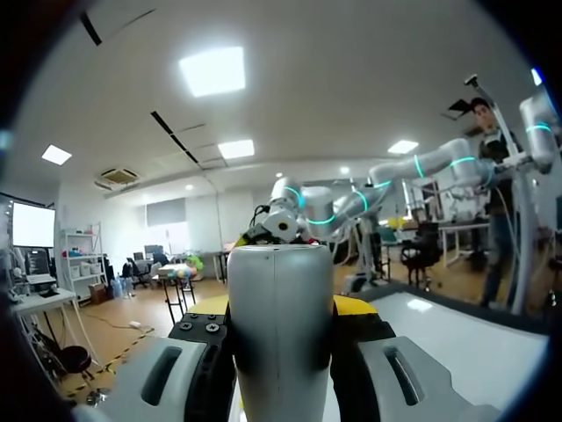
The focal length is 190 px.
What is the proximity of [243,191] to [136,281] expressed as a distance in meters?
3.94

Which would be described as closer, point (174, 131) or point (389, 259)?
point (174, 131)

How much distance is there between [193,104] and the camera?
5.515ft

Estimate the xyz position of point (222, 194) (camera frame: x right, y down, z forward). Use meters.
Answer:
(-1.647, -0.596, 4.650)

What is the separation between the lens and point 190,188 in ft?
13.90

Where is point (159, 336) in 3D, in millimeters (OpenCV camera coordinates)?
(-1493, 1405, 1479)

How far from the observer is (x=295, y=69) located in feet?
4.79

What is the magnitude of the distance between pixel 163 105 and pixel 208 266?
4.14 metres

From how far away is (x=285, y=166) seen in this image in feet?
13.64

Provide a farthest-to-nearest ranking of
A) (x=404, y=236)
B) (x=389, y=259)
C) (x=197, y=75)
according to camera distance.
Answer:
(x=404, y=236), (x=389, y=259), (x=197, y=75)

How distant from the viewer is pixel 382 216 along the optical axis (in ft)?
15.72

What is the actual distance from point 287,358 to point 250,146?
334.8cm

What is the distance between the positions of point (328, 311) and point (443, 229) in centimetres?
368.3

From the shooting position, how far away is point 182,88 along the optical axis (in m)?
1.36

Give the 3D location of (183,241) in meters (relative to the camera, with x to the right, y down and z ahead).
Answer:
(-2.639, 0.618, 4.298)

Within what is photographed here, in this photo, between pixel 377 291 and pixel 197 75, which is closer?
pixel 377 291

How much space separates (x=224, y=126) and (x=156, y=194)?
3048mm

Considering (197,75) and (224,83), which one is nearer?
(197,75)

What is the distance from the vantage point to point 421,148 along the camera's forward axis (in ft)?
11.83

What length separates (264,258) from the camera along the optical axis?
75 mm

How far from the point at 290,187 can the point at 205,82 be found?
1.64 m

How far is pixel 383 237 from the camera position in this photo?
7.806 feet

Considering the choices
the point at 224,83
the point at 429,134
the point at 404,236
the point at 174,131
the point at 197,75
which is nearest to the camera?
the point at 197,75
